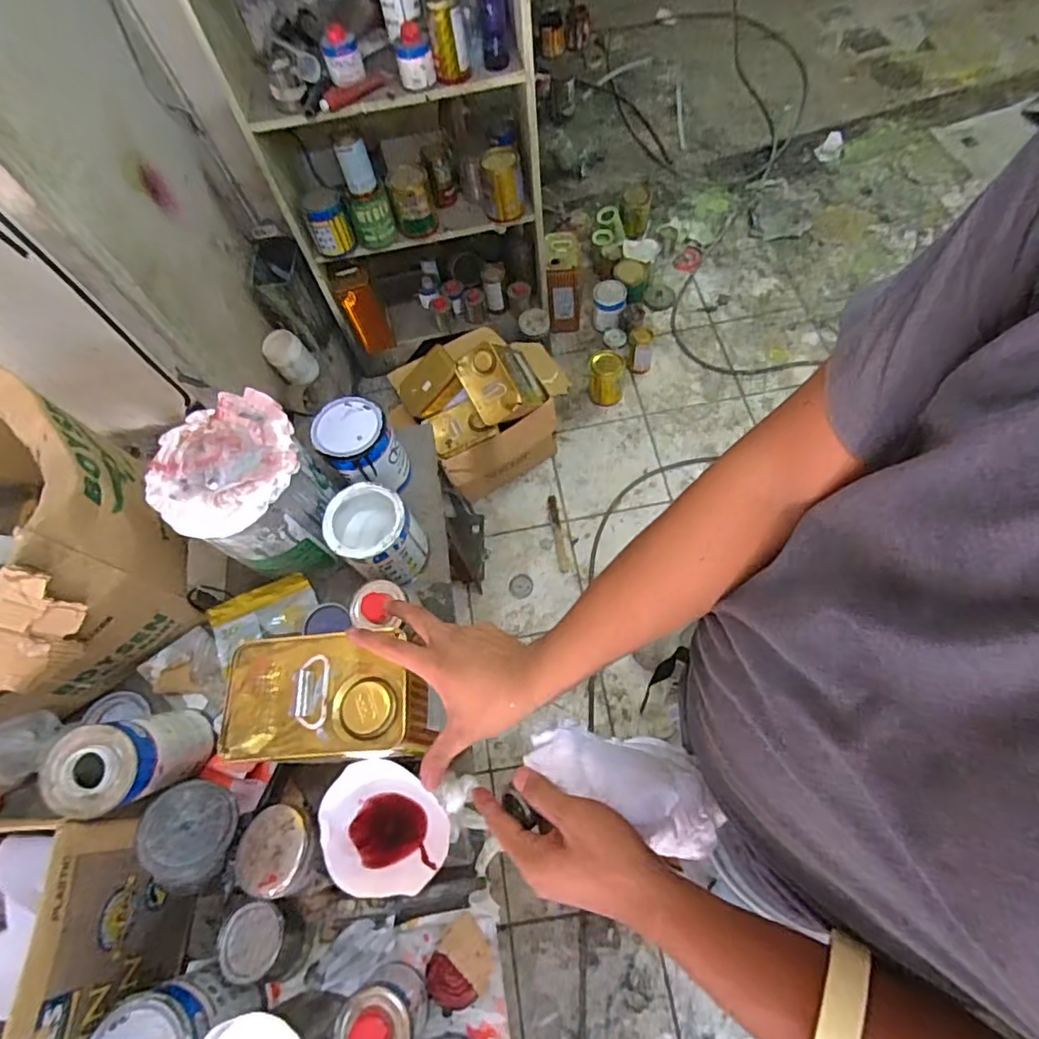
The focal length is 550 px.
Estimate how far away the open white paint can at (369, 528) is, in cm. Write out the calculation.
Edges: (333, 497), (423, 569)
Real size ≈ 15.5 cm
Size in pixels = √((423 − 333)² + (569 − 497)²) = 115 px
Depth = focal length × real size / size in pixels = 550 × 15.5 / 115 = 74.1 cm
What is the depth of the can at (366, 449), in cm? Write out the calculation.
Edges: (325, 405), (405, 486)
Real size ≈ 16.3 cm
Size in pixels = √((405 − 325)² + (486 − 405)²) = 114 px
Depth = focal length × real size / size in pixels = 550 × 16.3 / 114 = 78.6 cm
